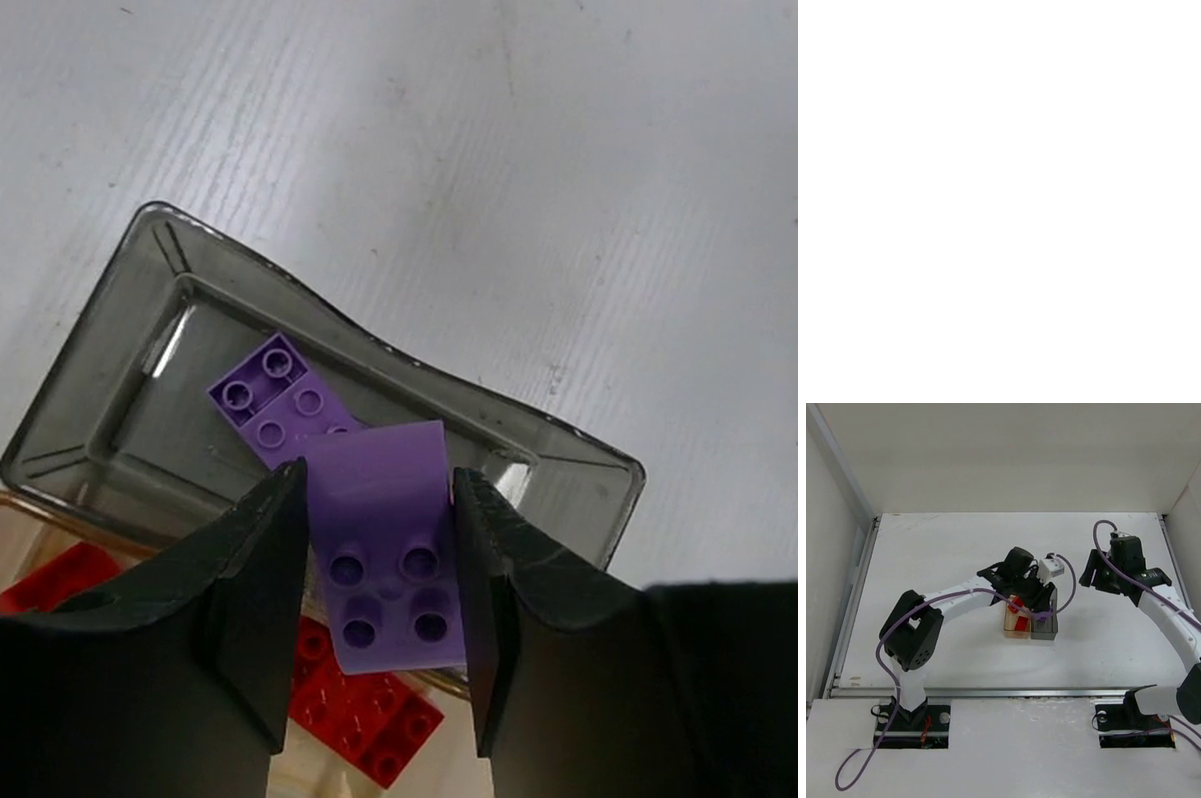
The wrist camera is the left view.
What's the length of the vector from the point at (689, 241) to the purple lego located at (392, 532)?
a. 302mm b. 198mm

b. 198mm

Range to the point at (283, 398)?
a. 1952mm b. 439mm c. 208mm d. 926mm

c. 208mm

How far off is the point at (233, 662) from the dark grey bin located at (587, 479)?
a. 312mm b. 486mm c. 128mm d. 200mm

d. 200mm

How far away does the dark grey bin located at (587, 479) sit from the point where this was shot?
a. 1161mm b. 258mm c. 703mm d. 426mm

b. 258mm

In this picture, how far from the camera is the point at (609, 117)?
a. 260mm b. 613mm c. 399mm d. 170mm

a. 260mm

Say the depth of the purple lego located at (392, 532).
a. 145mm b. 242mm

a. 145mm

